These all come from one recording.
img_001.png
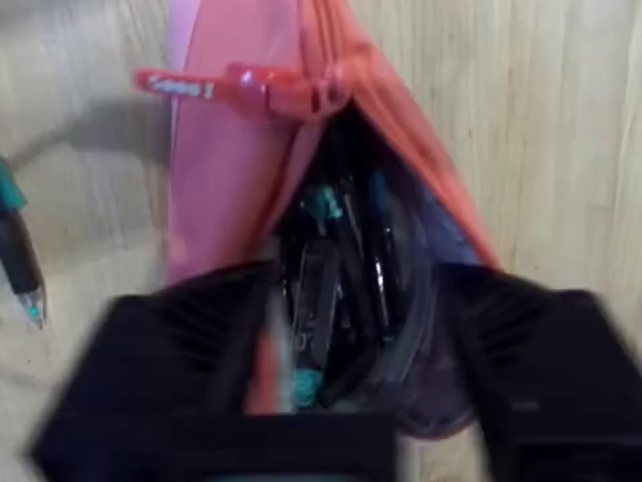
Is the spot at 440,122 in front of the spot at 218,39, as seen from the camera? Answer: No.
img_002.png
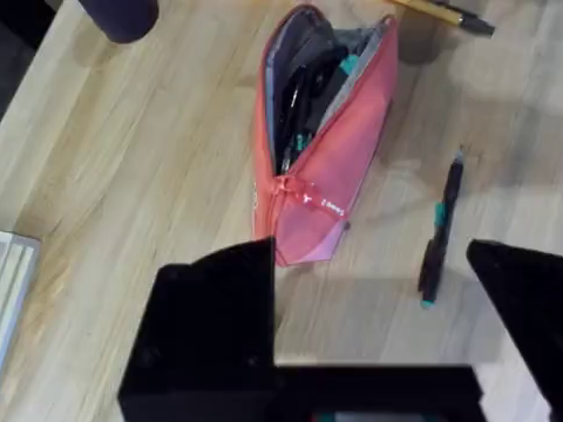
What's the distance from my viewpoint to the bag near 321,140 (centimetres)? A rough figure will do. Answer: 34 cm.
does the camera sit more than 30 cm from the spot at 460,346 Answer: Yes.
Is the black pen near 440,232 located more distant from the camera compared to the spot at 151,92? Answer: No.
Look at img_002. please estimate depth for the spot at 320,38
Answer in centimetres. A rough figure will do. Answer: 40 cm.
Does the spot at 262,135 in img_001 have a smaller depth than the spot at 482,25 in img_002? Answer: Yes.
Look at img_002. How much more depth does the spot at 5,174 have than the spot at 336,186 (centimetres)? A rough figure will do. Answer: 15 cm.
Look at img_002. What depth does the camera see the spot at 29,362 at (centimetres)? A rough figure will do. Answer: 43 cm.
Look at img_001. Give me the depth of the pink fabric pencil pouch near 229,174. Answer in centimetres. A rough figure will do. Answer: 20 cm.
